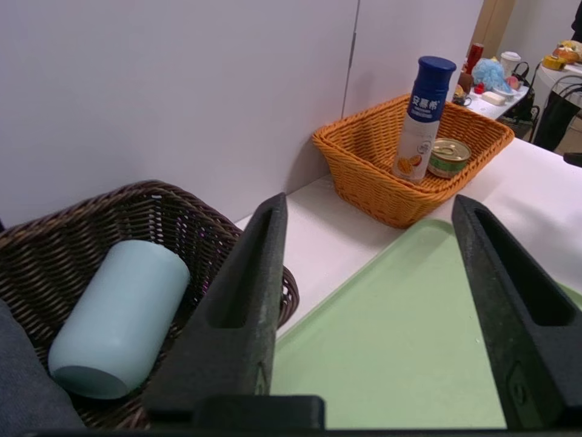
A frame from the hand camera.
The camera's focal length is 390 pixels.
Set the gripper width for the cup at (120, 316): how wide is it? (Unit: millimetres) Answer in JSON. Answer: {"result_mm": 70}
